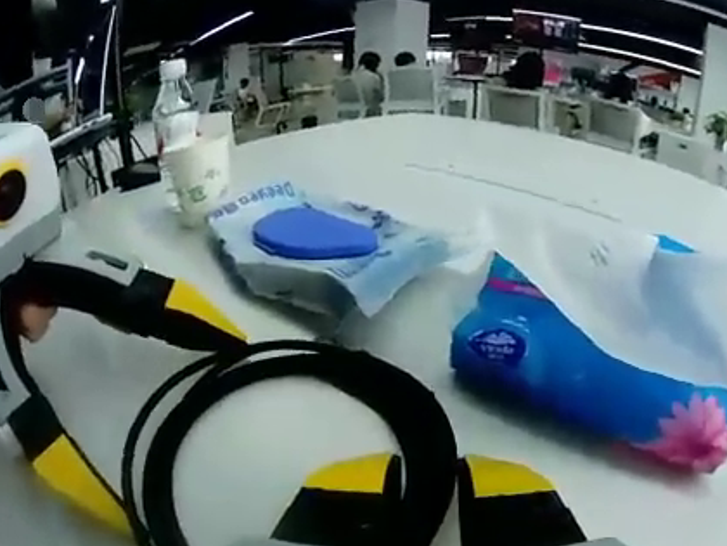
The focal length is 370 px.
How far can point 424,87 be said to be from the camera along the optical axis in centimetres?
284.2

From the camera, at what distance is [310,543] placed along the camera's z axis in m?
0.061

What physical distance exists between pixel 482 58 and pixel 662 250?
12.150ft

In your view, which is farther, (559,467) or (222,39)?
(222,39)

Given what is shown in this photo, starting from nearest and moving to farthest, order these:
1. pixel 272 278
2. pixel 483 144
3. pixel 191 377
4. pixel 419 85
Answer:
pixel 191 377
pixel 272 278
pixel 483 144
pixel 419 85

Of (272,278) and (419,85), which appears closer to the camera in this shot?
(272,278)

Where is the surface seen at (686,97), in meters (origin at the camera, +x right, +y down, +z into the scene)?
(4.174, -2.513, 3.048)

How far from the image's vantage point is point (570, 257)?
4.41 inches

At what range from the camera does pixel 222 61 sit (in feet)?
15.402

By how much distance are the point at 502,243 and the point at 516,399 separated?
0.078 metres

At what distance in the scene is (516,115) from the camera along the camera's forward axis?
2335mm

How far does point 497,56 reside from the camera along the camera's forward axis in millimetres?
2914

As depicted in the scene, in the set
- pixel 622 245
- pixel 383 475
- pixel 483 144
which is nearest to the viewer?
pixel 383 475

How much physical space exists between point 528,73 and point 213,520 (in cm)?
293.5

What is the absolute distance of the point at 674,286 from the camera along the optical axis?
105mm

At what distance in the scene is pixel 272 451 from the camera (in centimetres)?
13.5

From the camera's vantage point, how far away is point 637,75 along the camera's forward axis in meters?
3.371

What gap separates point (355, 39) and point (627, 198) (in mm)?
5317

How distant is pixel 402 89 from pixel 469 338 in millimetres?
3239

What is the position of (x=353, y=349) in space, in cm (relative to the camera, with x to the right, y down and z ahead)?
(-0.5, 3.9, 18.7)

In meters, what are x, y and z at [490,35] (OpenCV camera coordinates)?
(1.114, -2.317, 2.834)

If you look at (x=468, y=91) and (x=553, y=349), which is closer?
(x=553, y=349)

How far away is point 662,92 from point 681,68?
0.539 metres
